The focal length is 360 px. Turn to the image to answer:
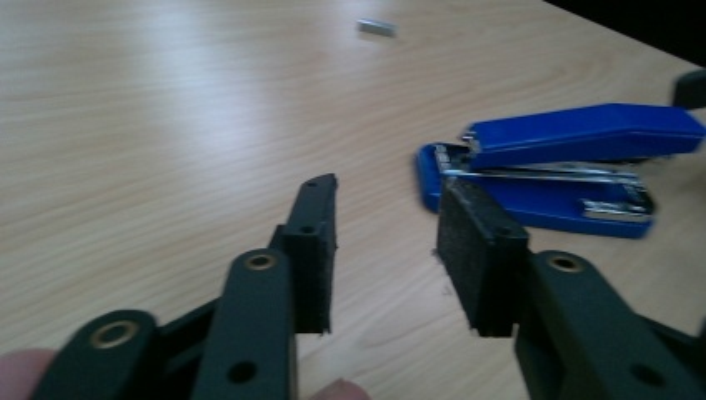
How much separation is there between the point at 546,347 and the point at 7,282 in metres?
0.18

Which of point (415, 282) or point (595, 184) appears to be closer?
point (415, 282)

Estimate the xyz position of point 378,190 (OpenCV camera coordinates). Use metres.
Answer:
(0.014, -0.005, 0.200)

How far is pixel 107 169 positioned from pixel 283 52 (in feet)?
0.57

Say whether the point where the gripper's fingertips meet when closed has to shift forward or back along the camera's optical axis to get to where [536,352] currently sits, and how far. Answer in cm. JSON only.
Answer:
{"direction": "back", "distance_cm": 4.4}

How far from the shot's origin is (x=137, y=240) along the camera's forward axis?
15.6cm

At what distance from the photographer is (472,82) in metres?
0.31

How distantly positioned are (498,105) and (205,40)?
24.4 cm

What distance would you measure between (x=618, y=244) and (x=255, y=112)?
0.748ft

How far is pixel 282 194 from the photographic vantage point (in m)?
0.19

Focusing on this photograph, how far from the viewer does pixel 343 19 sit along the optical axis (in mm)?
373

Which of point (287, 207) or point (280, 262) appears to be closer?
point (280, 262)

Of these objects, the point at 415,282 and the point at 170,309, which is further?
the point at 415,282

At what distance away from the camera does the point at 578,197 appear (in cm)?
20.2

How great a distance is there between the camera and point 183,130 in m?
0.21

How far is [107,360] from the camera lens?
5.2cm

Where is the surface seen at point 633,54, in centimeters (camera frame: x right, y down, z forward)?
(32.9, -17.1, 42.0)

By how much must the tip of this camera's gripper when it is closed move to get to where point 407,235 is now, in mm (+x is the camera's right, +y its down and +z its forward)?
(17, 16, 69)

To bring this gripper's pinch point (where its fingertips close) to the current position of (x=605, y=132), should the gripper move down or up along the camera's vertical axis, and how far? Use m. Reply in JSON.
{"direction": "up", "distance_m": 0.034}

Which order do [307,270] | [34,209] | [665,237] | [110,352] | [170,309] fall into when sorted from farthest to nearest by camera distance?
[665,237] > [34,209] > [170,309] > [307,270] > [110,352]

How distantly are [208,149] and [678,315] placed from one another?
0.25 meters

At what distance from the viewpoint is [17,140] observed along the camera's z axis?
0.615ft

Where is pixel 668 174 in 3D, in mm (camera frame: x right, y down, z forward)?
(221, -18, 252)

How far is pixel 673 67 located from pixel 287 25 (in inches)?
16.93

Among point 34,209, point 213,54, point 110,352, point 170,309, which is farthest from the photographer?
point 213,54

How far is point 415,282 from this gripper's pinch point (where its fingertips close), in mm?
63

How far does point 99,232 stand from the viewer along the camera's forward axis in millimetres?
156
